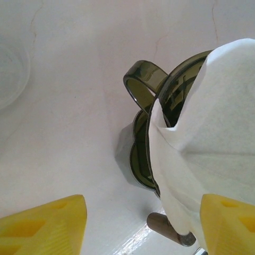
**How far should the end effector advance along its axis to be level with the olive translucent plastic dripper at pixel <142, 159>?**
About 72 mm.

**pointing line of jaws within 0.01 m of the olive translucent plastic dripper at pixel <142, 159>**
No.

